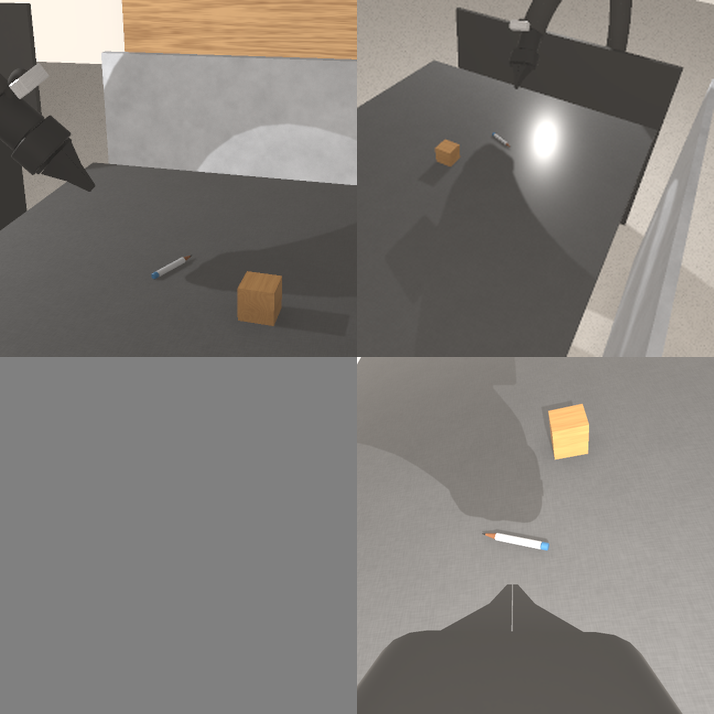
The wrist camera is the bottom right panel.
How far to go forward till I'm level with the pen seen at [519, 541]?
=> ~15.5 cm.
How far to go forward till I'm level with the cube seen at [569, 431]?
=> ~22.2 cm.
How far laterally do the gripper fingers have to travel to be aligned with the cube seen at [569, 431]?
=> Right 7.3 cm.
